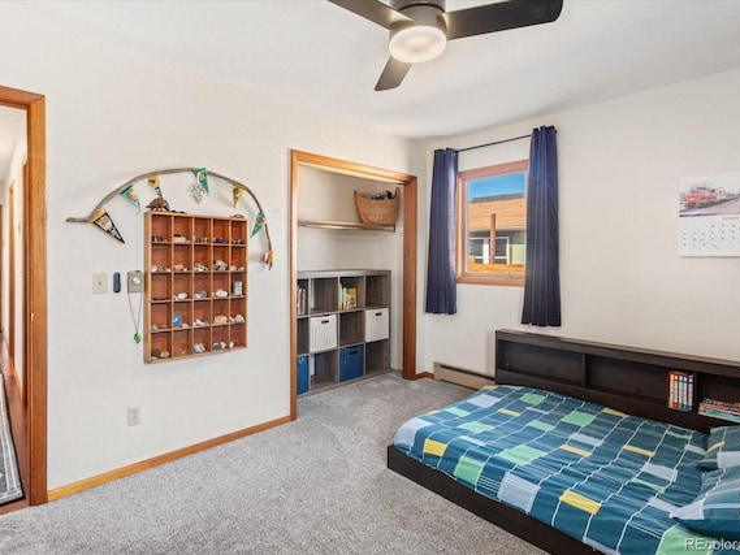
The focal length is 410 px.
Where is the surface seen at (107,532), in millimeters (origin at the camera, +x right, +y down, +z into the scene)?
(-1261, 1222, 1928)

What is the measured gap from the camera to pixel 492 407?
2.97 m

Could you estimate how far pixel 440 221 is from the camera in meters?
4.25

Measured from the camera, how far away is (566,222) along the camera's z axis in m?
3.56

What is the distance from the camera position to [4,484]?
2279 mm

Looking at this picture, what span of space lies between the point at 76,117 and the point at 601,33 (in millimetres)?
2928

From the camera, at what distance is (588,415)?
2.86 meters

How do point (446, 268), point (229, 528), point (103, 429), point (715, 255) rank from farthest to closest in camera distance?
1. point (446, 268)
2. point (715, 255)
3. point (103, 429)
4. point (229, 528)

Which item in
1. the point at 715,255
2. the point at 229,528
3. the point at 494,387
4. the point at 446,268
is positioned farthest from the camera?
the point at 446,268

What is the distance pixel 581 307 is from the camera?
348 cm

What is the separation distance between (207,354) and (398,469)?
1444 millimetres

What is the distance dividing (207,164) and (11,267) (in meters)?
3.70

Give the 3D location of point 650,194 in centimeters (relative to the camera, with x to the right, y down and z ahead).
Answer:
(205, -61, 312)

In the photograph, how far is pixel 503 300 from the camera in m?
3.95

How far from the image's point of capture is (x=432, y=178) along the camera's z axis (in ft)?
14.4

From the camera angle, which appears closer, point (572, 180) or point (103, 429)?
point (103, 429)

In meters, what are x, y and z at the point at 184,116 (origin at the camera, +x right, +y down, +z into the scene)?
(-1.23, -1.06, 2.67)

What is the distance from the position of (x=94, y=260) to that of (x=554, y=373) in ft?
11.3

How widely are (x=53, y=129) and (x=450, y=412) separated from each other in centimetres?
291

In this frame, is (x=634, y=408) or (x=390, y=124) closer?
(x=634, y=408)

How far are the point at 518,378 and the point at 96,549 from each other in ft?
9.95

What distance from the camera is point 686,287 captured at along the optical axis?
2.98 metres
